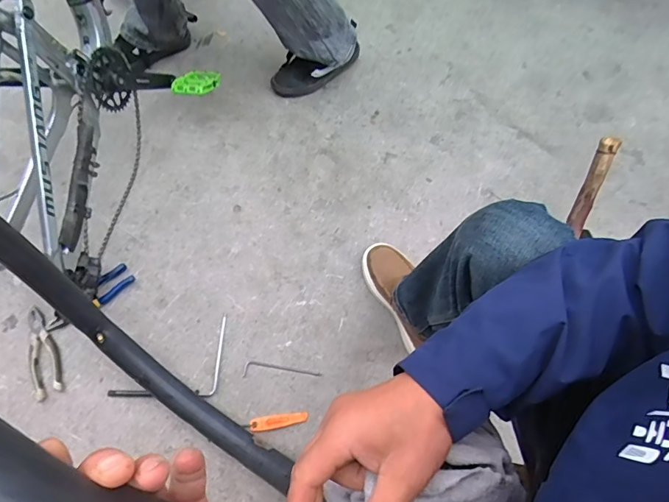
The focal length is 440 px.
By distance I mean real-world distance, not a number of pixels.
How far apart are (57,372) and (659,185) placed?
136.9 cm

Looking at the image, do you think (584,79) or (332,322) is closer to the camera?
(332,322)

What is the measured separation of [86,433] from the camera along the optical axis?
33.89 inches

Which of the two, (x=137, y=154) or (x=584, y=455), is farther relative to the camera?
(x=137, y=154)

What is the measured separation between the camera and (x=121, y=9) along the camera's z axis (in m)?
1.181

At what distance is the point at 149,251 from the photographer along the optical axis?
39.16 inches

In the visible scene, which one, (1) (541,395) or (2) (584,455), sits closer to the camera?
(2) (584,455)

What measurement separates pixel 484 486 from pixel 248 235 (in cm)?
76.6

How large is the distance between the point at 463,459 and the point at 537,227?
0.232 m

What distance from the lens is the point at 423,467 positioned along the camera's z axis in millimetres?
309

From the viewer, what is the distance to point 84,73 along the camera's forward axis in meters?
0.880

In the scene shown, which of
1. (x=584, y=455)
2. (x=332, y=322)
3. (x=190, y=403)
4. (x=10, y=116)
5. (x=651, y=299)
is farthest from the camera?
(x=10, y=116)

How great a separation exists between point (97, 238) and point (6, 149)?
0.326m

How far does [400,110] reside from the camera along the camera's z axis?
3.775ft

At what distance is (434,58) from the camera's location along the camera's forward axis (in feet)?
3.908

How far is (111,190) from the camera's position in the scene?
106.2 centimetres

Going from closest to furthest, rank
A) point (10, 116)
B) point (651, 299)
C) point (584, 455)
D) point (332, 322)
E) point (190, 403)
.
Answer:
point (584, 455) → point (651, 299) → point (190, 403) → point (332, 322) → point (10, 116)

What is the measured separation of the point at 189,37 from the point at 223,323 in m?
0.829

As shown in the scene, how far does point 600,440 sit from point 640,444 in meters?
0.027

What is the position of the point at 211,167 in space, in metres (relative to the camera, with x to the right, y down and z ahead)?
(-0.301, -0.205, 1.082)

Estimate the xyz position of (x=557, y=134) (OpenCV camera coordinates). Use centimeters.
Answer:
(54.4, -28.5, 107.8)

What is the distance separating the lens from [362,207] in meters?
1.047

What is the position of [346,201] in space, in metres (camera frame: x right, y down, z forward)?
(0.028, -0.119, 1.059)
